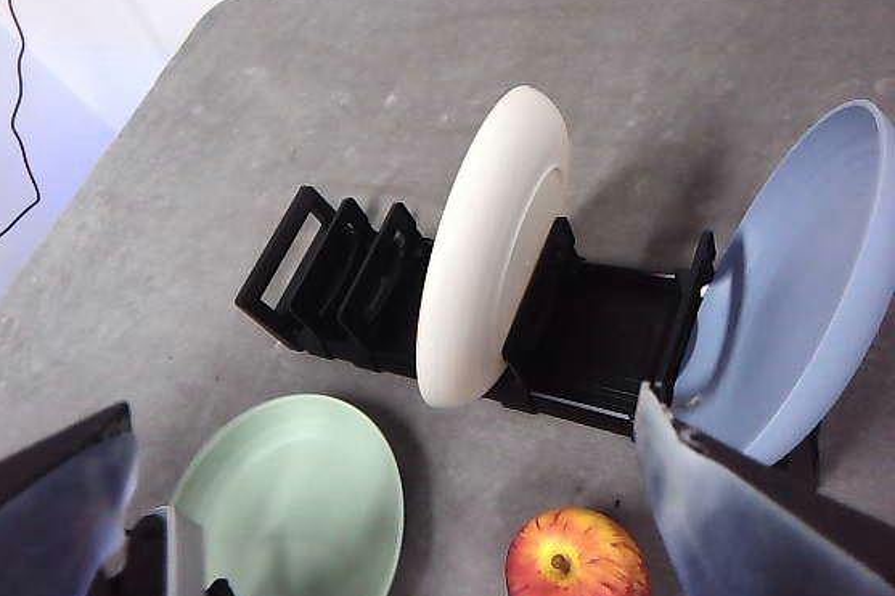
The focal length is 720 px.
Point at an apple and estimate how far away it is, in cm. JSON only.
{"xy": [576, 566], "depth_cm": 37.1}
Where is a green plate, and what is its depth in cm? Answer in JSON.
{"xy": [293, 490], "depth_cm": 53.8}
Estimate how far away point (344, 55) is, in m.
0.830
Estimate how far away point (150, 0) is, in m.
1.151
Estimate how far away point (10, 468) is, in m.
0.099
